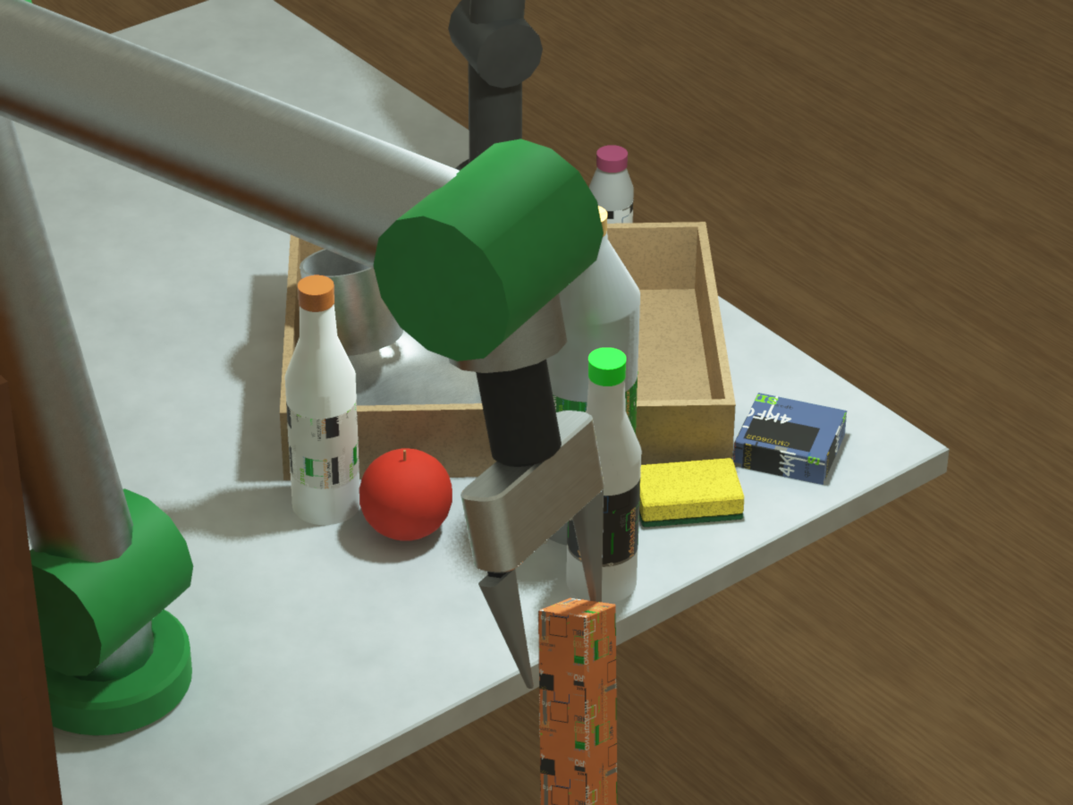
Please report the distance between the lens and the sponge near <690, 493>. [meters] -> 2.42 meters.
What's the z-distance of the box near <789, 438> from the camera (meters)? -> 2.48 meters.
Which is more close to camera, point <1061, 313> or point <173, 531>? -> Point <173, 531>.
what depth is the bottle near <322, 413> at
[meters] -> 2.35 meters.
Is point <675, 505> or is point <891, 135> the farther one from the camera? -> Point <891, 135>.
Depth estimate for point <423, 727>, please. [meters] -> 2.22 meters.
